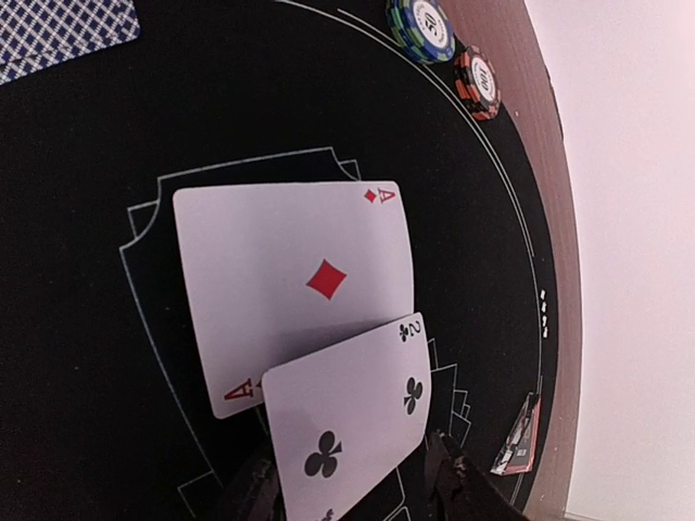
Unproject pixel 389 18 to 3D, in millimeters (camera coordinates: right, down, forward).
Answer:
(16, -106, 139)

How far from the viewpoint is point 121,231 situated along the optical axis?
0.246 feet

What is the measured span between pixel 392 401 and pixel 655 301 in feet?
1.259

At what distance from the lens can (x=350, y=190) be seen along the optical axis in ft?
0.405

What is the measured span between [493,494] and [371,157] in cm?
11.2

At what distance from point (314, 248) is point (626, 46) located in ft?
1.329

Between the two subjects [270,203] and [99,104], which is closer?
[99,104]

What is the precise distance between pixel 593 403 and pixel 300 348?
1.569ft

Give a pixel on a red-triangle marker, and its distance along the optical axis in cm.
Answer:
(519, 440), 21.7 cm

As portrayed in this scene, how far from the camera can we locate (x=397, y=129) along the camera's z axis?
0.142 metres

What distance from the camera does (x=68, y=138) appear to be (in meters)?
0.065

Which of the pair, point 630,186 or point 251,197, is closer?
point 251,197

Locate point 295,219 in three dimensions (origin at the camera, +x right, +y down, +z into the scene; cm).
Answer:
(-1.7, -1.1, 10.8)

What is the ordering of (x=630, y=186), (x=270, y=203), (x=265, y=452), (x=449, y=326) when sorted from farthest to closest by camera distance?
(x=630, y=186) > (x=449, y=326) > (x=270, y=203) > (x=265, y=452)

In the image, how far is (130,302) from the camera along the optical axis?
7.6 centimetres

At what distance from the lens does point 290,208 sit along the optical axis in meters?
0.107

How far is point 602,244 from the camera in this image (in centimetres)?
35.4

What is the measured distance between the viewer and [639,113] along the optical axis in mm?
286
